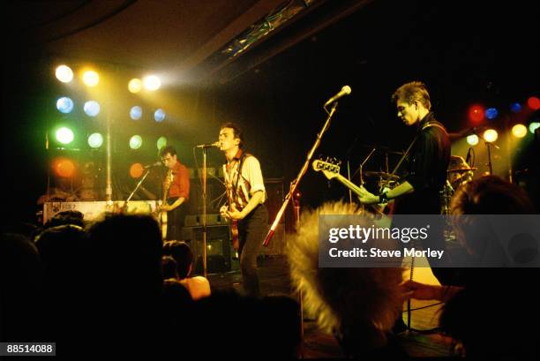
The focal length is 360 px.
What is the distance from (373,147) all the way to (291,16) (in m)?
3.39

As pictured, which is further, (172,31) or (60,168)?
(60,168)

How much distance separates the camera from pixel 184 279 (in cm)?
245

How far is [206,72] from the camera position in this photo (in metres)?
7.63

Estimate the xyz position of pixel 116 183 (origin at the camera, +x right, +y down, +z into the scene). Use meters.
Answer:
(-3.37, 0.06, 7.89)

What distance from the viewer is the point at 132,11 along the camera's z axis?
5270 mm

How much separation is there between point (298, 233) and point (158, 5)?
516cm

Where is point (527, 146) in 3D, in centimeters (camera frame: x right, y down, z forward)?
(748, -98, 1041)

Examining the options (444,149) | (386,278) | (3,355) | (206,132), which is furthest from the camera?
(206,132)

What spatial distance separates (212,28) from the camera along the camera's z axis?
603cm

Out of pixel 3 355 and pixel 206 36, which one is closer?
pixel 3 355

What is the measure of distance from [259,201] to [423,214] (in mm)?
1530

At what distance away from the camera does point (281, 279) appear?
5641mm

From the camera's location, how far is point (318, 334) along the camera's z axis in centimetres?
321

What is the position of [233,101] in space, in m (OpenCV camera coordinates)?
(-0.87, -1.86, 8.50)

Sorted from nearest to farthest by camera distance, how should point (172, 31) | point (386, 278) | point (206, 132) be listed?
1. point (386, 278)
2. point (172, 31)
3. point (206, 132)

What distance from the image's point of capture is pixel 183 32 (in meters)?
6.05

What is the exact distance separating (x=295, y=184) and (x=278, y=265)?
4.11 meters

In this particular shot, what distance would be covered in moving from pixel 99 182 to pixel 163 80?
2582 millimetres

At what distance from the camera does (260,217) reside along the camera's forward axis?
11.8 feet

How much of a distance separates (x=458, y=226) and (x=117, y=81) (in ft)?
25.0

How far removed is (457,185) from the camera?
26.0 feet

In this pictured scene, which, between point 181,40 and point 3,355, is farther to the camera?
point 181,40
